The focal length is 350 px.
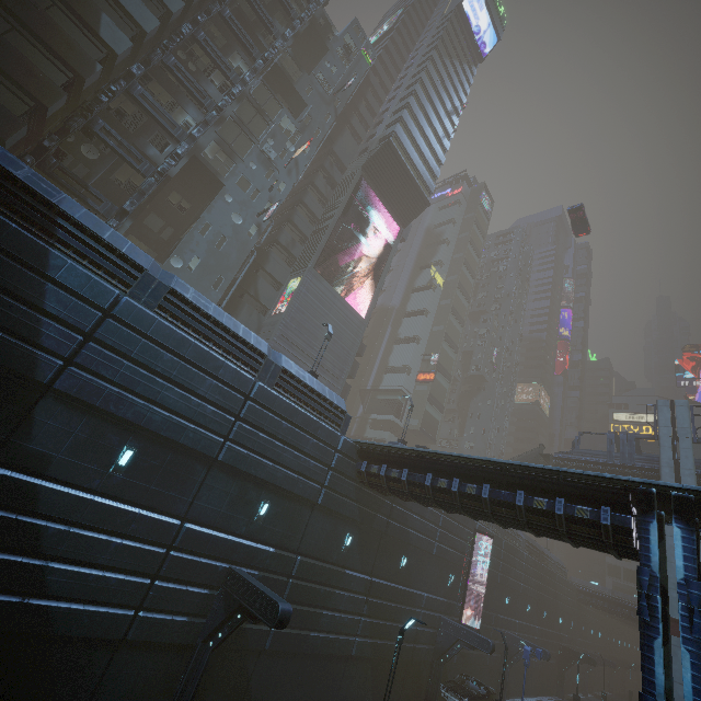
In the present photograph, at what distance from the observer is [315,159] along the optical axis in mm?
42531

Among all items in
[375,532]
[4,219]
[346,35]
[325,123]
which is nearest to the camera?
[4,219]

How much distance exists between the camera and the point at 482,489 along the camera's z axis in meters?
14.5

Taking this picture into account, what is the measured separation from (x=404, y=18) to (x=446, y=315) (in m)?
47.1

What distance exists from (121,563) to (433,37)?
231ft

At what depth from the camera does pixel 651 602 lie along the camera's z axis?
9930 millimetres

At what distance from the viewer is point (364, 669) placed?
19031mm

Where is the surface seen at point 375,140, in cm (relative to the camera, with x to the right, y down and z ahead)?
(292, -2489, 4159)

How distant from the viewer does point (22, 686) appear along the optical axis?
975 centimetres

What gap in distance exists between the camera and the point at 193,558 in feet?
42.8

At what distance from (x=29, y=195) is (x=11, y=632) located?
12635 millimetres

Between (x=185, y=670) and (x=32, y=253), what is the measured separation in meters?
14.8

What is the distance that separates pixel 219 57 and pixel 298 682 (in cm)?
4075

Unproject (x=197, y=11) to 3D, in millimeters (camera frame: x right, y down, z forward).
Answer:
(-12342, -27383, 28312)

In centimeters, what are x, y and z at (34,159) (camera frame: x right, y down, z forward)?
(-1690, -1022, 1875)

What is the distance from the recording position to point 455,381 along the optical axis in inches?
2945

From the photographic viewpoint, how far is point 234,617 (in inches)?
497

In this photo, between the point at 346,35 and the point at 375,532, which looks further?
the point at 346,35

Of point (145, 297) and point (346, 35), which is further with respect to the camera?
point (346, 35)

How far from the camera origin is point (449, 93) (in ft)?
165

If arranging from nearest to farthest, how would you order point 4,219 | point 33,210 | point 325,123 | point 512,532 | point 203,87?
point 4,219 < point 33,210 < point 203,87 < point 512,532 < point 325,123

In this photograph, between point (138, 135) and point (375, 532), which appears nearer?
point (375, 532)

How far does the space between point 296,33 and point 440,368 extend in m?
47.5
